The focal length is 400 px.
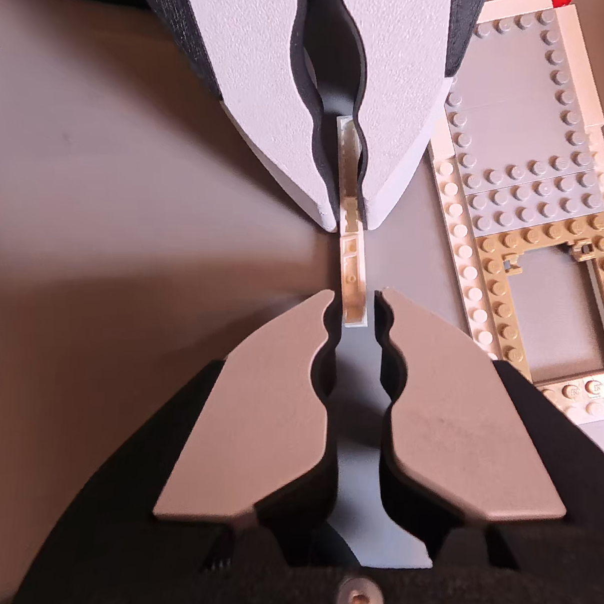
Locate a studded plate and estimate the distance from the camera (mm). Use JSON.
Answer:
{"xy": [550, 203], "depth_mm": 135}

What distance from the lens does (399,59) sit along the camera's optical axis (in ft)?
0.342

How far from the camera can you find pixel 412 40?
0.101 m

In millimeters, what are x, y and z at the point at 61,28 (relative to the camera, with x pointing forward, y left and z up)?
(187, 94, 111)

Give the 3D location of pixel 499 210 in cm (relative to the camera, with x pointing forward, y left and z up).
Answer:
(14.0, -7.4, 3.4)

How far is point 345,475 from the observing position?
143 millimetres

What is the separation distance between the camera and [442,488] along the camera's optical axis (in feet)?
0.206

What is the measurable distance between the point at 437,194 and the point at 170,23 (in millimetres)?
97

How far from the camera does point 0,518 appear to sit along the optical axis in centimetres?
16.5

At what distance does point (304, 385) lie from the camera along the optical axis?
0.288 feet

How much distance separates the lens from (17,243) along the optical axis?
17.8 centimetres

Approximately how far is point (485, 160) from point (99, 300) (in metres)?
0.156

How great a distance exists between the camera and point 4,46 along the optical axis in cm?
19.1

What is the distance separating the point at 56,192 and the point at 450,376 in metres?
0.168
